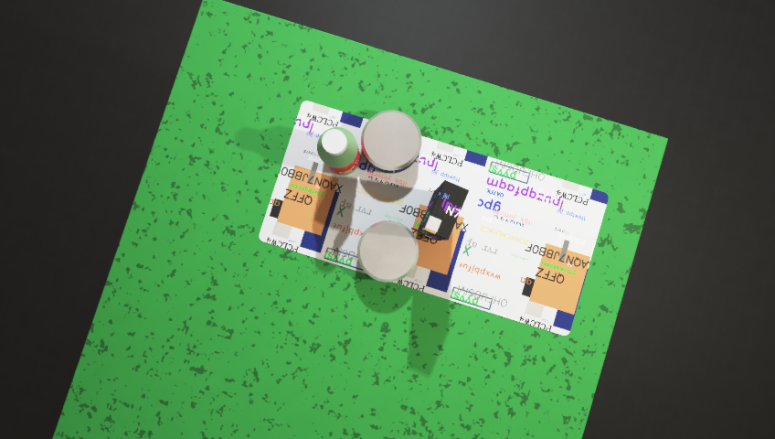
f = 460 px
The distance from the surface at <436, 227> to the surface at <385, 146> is 15.9 centimetres.
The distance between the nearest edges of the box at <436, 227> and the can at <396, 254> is 0.7 centimetres.
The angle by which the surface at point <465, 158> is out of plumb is 90°.
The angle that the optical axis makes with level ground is 87°.
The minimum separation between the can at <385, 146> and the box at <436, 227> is 5.0 centimetres.
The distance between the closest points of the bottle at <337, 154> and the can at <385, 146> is 0.4 centimetres.
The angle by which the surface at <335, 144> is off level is 0°.
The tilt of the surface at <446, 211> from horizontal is 0°.
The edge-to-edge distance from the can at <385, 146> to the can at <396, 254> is 6.9 centimetres.
